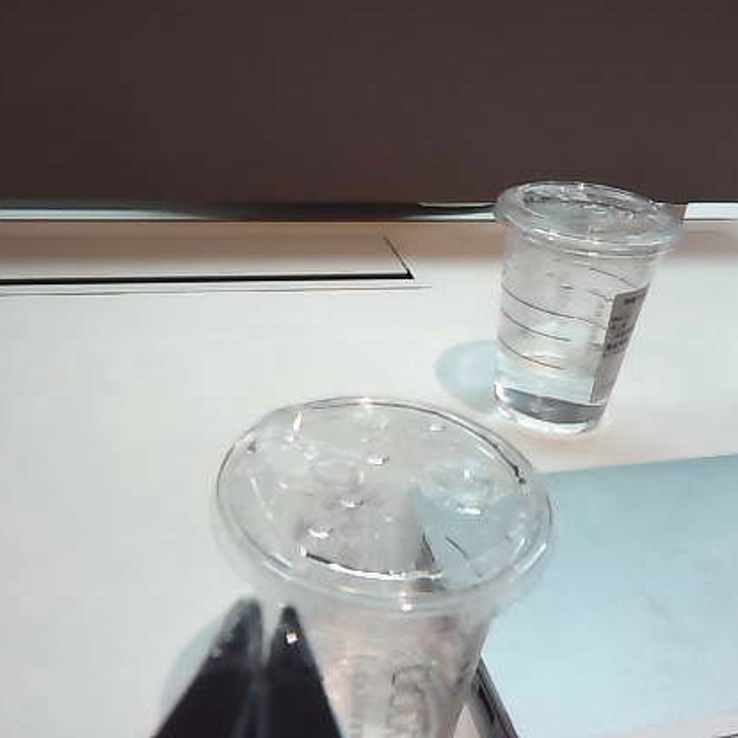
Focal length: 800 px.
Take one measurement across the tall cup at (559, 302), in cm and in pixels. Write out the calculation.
Real span ≈ 14.3 cm
Edges: (520, 421), (598, 185)
Span in pixels = √((598 − 520)² + (421 − 185)²) = 249 px
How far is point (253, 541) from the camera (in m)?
0.20
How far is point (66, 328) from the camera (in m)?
0.54
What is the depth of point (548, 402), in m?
0.46
